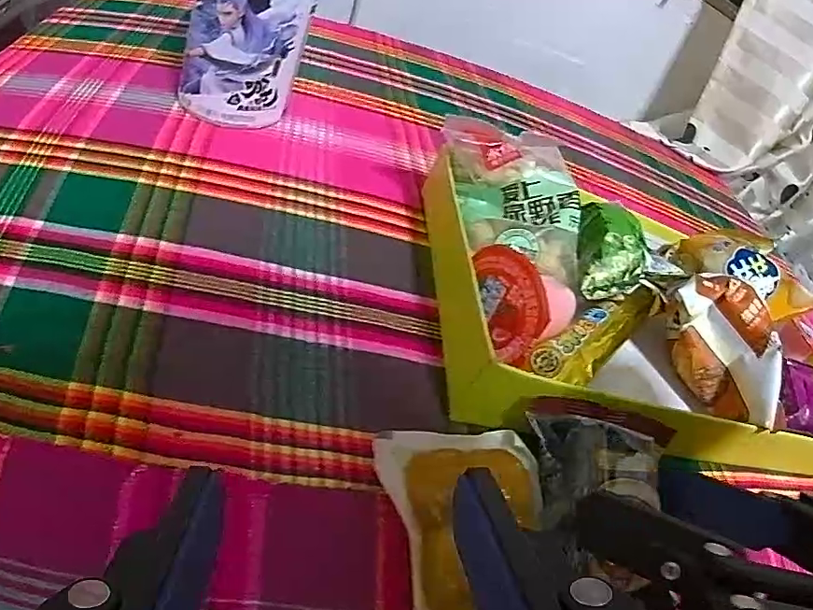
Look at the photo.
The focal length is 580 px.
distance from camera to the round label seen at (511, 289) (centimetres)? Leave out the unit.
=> 20.9
